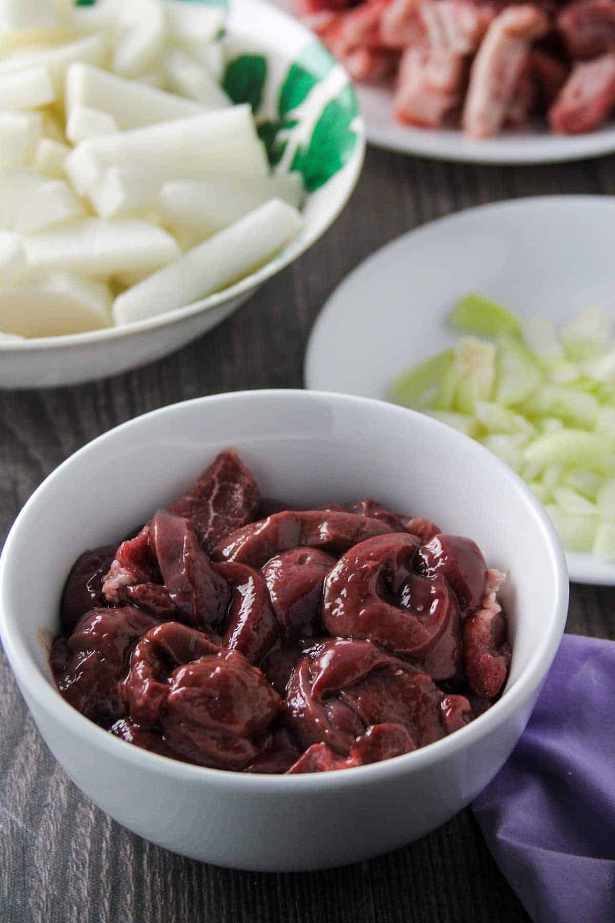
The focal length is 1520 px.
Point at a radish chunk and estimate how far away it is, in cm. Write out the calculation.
Position in the image: (166, 146)
Endpoints: (66, 162), (258, 140)
Apparent size = √((258 - 66)² + (162 - 140)²) = 193 px
Physical size ≈ 6.5 cm
Distance from the camera = focal length · physical size / apparent size = 1520 · 6.5 / 193 = 51.2 cm
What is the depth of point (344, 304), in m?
0.52
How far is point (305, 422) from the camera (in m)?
0.41
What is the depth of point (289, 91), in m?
0.56
